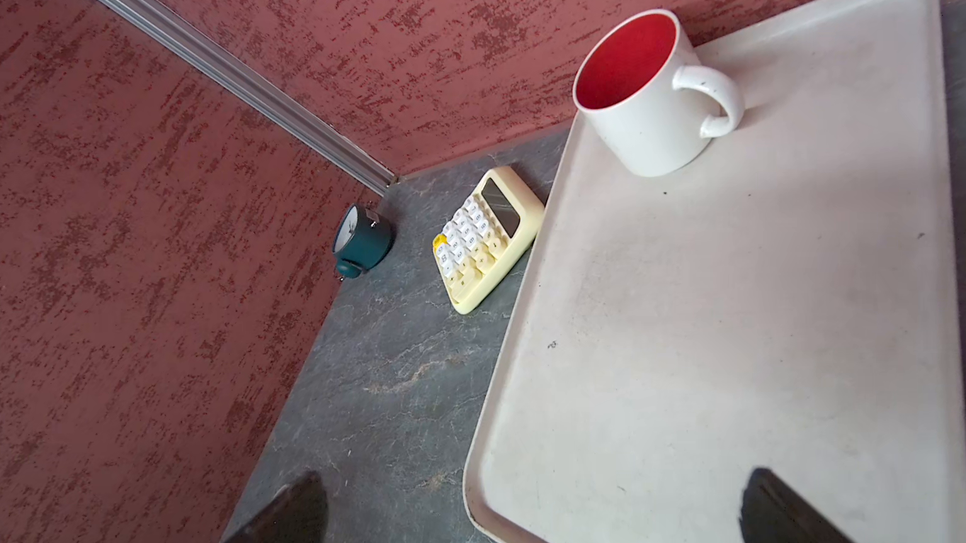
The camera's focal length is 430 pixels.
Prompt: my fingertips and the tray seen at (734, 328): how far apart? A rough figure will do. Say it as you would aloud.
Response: eight inches

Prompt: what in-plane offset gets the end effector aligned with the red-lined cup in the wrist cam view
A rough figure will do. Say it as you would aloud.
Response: right by four inches; up by two inches

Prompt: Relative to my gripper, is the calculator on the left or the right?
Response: left

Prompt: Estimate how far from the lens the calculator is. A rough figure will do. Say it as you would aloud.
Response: seventeen inches

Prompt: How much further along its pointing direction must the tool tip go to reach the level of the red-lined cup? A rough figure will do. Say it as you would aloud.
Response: nine inches

